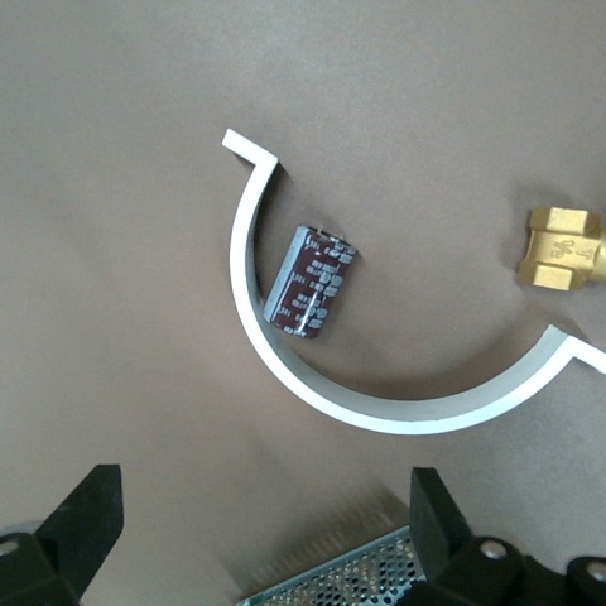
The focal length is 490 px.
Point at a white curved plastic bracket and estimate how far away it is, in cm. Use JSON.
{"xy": [460, 410], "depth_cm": 22.6}
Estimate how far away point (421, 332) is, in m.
0.24
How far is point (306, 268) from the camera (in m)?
0.21
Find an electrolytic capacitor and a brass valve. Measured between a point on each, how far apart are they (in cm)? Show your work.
Electrolytic capacitor: pixel (320, 258), depth ~ 21.1 cm
Brass valve: pixel (572, 251), depth ~ 20.3 cm
Difference across the image ~ 10.5 cm
Depth difference = 21.1 - 20.3 = 0.8 cm
Total distance = sqrt(difference across the image**2 + depth difference**2) = sqrt(10.5**2 + 0.8**2) = 10.5 cm
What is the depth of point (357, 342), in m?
0.25
